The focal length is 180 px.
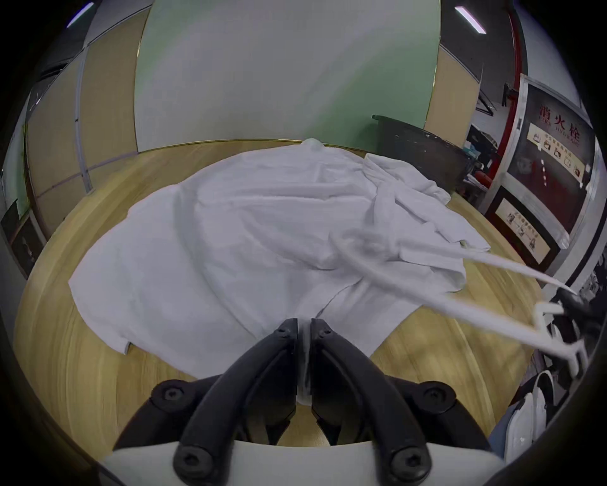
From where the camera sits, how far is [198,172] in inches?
9.82

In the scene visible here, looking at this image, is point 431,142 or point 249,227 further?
point 431,142

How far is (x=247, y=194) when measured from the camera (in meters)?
0.232

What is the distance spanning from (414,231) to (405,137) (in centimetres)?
30.4

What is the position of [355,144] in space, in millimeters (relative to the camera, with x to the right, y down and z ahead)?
(193, -375, 595)

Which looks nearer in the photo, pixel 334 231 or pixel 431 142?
pixel 334 231

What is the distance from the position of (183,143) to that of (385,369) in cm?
73.4

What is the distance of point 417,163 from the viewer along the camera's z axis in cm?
37.8

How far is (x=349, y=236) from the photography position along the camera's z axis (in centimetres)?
18.9

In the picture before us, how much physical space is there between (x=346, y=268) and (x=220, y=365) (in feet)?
0.426

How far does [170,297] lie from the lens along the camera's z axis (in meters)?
0.119

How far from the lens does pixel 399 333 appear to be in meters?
0.120

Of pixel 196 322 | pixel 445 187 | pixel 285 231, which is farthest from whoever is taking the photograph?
pixel 445 187

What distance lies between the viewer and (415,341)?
0.116 metres

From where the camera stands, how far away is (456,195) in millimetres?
490

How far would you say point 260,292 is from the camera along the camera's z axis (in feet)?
0.441

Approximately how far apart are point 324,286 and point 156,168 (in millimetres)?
456

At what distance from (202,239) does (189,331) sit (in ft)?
0.297

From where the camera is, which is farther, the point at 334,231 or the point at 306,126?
the point at 306,126

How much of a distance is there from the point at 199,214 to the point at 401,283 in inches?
8.94

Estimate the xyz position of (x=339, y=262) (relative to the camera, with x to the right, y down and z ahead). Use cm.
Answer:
(3.3, 1.7, 16.4)

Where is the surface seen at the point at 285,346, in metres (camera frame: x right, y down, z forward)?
(-0.009, 0.050, 0.078)

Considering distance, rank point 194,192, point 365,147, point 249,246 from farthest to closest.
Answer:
point 365,147, point 194,192, point 249,246
